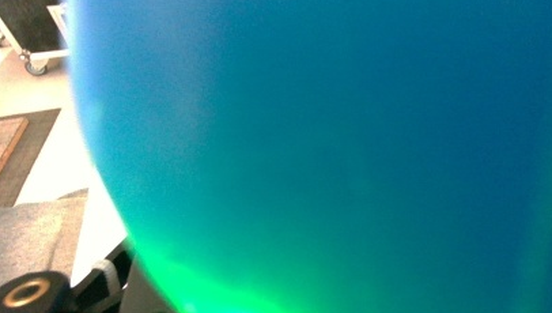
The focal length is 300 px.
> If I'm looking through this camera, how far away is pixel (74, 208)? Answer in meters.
0.31 m
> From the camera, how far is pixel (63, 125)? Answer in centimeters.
136 cm
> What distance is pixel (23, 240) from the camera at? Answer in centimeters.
27 cm
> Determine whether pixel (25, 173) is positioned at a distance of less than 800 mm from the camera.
no
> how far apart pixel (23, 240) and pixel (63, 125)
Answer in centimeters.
134 cm
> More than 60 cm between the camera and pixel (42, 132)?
yes
